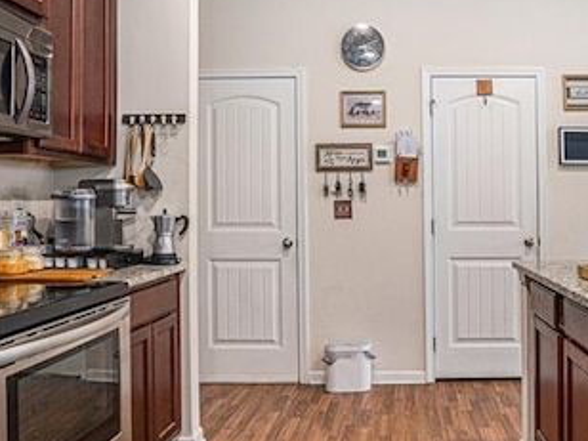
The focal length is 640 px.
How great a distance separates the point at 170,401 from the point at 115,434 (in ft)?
2.38

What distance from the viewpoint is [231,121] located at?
14.2ft

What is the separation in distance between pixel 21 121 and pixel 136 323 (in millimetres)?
841

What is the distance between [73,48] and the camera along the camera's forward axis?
291 cm

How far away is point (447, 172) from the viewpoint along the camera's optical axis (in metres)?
4.13

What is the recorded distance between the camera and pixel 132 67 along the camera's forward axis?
3.29 metres

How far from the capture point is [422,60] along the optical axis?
13.5ft

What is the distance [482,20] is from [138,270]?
2.70m

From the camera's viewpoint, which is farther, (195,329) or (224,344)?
(224,344)

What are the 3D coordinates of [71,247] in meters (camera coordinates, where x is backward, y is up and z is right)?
(-2.99, -0.11, -0.93)

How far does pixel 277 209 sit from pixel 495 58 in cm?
174

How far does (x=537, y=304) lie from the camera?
2.54 m

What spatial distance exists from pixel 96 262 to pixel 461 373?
2.42 metres

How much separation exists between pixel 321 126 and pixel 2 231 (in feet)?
6.81

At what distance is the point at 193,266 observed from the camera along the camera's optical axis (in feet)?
10.7

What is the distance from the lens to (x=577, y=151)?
3.96 meters

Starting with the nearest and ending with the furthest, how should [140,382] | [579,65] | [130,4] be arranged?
1. [140,382]
2. [130,4]
3. [579,65]

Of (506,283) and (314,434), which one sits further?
(506,283)

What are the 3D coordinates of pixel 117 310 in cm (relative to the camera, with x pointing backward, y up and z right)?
(-232, -30, -57)

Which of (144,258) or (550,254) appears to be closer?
(144,258)

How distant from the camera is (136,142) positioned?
10.7 feet

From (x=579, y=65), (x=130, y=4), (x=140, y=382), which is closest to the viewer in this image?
(x=140, y=382)

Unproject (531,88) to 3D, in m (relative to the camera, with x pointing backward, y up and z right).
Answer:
(-4.03, 0.87, 1.57)
